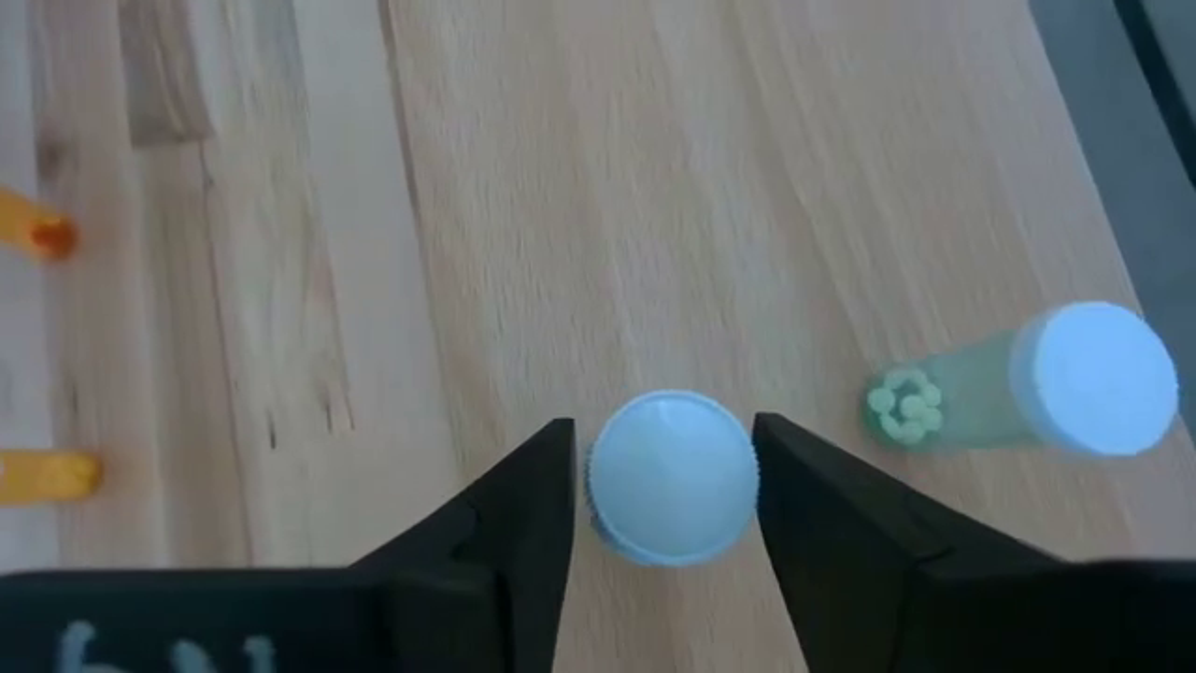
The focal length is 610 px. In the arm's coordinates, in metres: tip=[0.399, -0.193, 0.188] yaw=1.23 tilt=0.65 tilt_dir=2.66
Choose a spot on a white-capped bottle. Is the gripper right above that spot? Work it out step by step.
White-capped bottle: at (673, 475)
Going straight down, the gripper lands at: (667, 443)
Gap right in the image ~ -0.003 m
Gap up in the image ~ -0.006 m
Image right, in the arm's axes = (cos(yaw), sin(yaw)) = (cos(1.23), sin(1.23)) = (0.334, 0.942)
Image up, in the arm's axes = (-sin(yaw), cos(yaw)) = (-0.942, 0.334)
Move = gap right * image right + gap up * image up = -0.003 * (0.334, 0.942) + (-0.006) * (-0.942, 0.334) = (0.005, -0.005) m
Goal = tip + move = (0.399, -0.193) + (0.005, -0.005) = (0.404, -0.198) m
Distance to move = sqrt(0.005**2 + (-0.005)**2) = 0.007 m
Lined up (within 0.02 m)? 0.007 < 0.02, so yes
